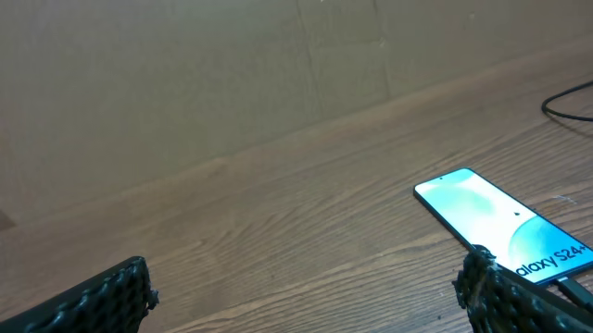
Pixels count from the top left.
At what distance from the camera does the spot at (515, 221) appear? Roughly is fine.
11 in

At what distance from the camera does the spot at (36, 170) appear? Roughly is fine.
22 in

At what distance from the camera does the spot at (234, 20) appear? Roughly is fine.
21 in

